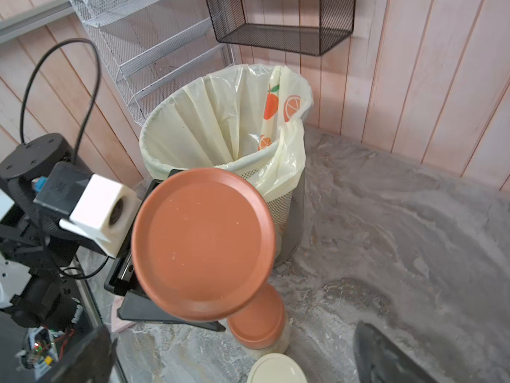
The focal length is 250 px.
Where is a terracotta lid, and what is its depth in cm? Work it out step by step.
Pixel: (204, 235)
Opposite edges: (131, 244), (275, 244)
Size in the image = 275 - 131 = 144 px
Actual size ≈ 7.6 cm
Depth = focal length * actual size / size in the image = 250 * 7.6 / 144 = 13.2 cm
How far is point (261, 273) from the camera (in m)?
0.131
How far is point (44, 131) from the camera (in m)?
0.642
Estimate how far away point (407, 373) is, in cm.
6.9
